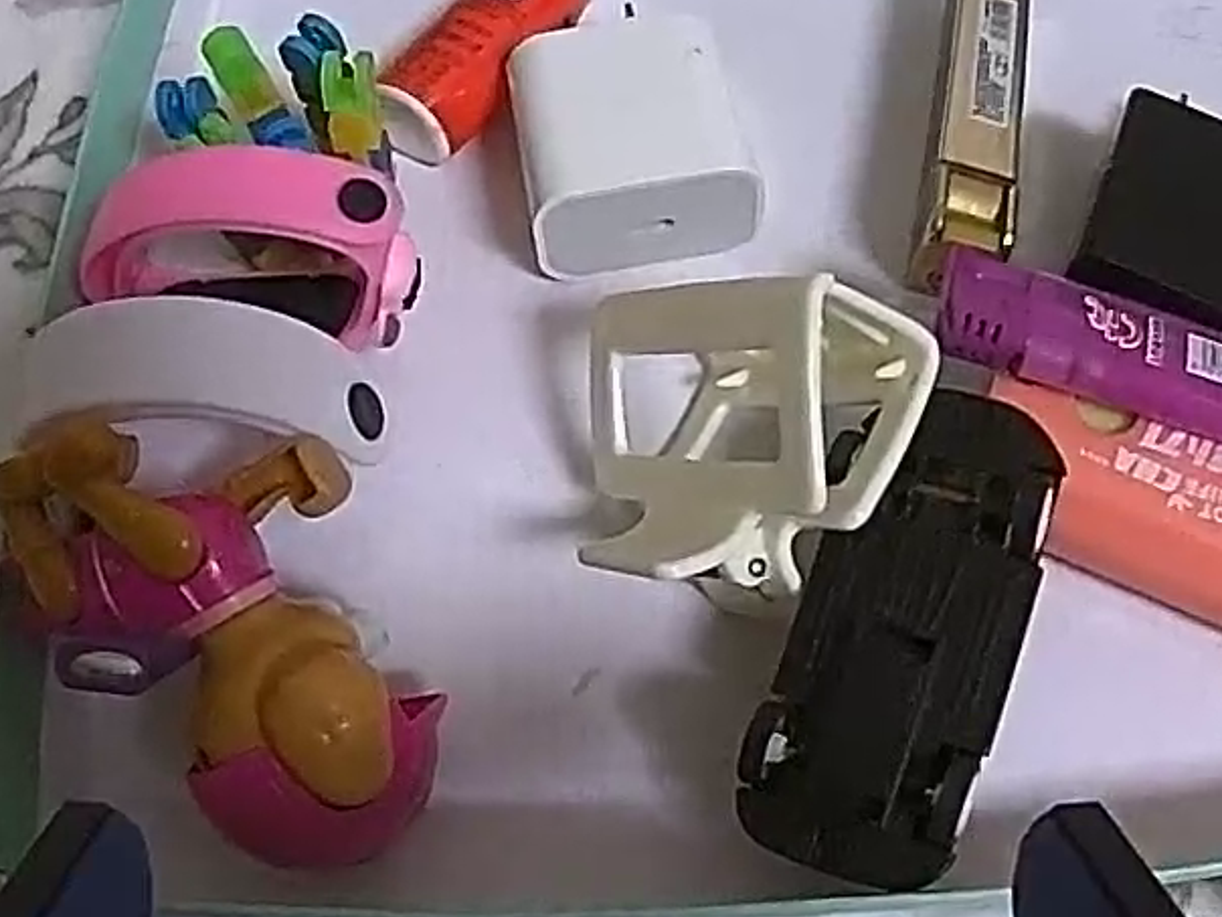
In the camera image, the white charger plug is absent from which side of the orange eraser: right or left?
right
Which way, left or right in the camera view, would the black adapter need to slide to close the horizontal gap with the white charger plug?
left
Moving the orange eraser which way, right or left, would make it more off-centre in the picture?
right
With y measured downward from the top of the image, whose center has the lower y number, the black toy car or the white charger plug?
the white charger plug
